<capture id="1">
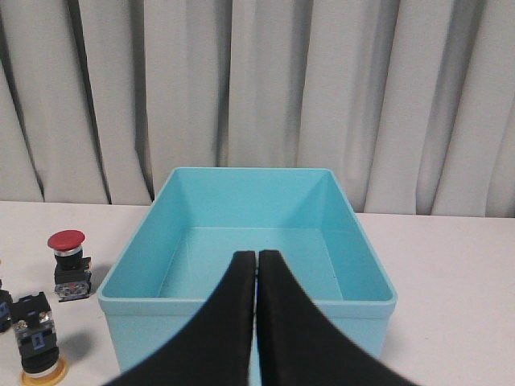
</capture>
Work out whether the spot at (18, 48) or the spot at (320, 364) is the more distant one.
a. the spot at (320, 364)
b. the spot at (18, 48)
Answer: b.
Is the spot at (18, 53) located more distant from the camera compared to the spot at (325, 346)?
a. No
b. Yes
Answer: b.
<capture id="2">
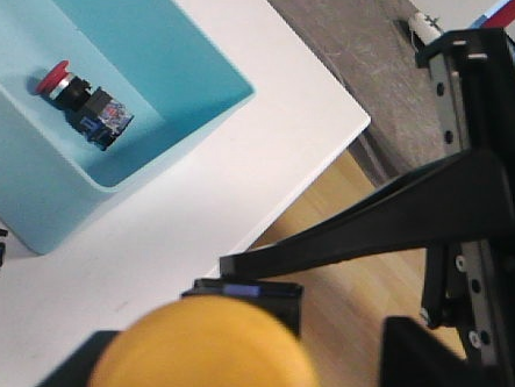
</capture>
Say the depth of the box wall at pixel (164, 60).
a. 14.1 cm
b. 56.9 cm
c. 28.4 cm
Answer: b.
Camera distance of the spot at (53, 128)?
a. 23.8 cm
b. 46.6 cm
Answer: b.
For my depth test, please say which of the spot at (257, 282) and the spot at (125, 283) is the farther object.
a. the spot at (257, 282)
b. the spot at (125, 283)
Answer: b.
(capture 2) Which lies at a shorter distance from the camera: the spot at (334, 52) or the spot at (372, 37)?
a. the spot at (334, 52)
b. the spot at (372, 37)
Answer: a.
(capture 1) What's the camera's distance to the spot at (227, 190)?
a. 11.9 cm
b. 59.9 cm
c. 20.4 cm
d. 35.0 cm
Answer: b.
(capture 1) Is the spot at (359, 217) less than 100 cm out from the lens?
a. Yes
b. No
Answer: a.
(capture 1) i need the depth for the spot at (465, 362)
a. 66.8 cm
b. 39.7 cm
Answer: b.
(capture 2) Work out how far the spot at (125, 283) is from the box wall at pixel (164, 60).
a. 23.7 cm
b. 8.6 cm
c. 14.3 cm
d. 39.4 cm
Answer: a.
